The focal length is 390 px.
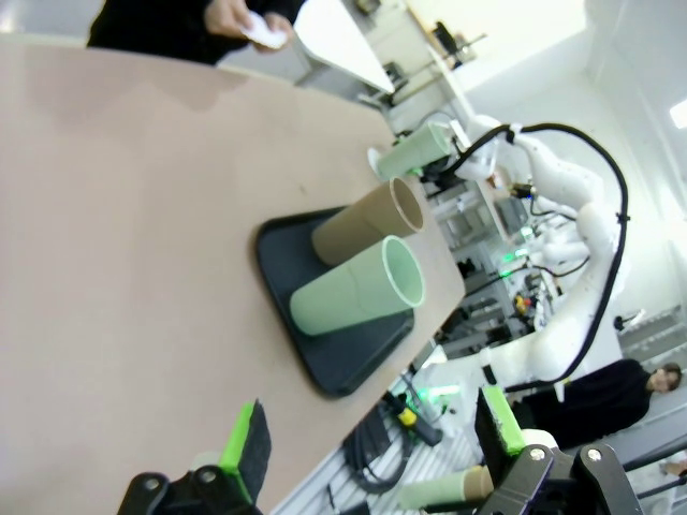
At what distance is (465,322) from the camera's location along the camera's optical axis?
8.947 ft

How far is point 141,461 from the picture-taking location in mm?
280

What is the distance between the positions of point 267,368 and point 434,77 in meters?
3.788

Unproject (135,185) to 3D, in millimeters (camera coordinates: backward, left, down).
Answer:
(-384, 229, -86)

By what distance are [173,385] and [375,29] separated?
4.607 m

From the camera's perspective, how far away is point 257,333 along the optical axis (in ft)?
1.476

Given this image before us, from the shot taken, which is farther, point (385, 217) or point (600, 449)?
point (385, 217)

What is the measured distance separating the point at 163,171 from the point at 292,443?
1.165ft

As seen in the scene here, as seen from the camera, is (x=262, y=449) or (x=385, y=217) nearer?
(x=262, y=449)

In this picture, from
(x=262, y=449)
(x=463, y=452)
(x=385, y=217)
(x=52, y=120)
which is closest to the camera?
(x=262, y=449)

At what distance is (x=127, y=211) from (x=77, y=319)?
130mm

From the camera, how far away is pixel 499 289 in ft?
7.019

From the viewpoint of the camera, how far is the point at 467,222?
266.3 centimetres

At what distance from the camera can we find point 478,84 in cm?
337.9

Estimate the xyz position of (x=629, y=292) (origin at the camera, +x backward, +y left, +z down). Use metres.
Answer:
(-3.836, -3.456, 0.354)

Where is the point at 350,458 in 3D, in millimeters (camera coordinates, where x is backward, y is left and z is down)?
(-685, -13, 374)

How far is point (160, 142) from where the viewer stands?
0.431 metres

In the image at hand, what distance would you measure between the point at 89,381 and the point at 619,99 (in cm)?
473.9

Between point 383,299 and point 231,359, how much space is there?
17.9 cm

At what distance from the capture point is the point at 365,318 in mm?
455

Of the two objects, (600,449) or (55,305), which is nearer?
(600,449)

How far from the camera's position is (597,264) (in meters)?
0.834

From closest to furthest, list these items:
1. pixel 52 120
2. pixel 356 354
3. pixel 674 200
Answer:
pixel 52 120, pixel 356 354, pixel 674 200
